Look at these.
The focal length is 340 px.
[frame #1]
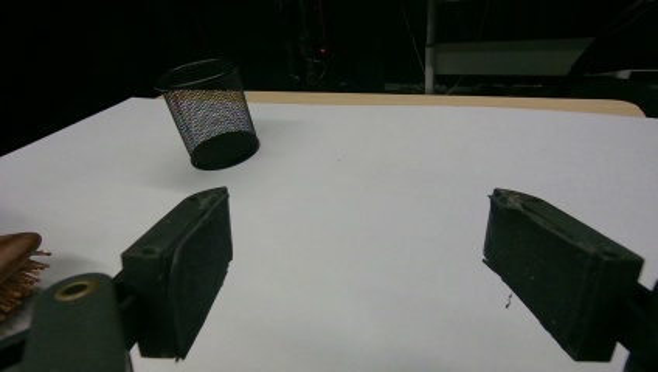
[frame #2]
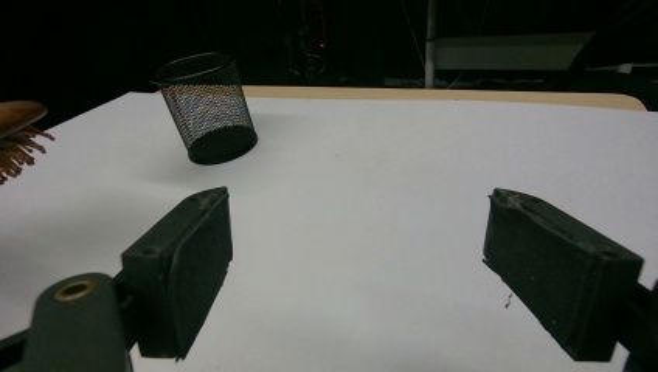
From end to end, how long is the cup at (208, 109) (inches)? 5.0
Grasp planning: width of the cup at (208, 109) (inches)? 3.0
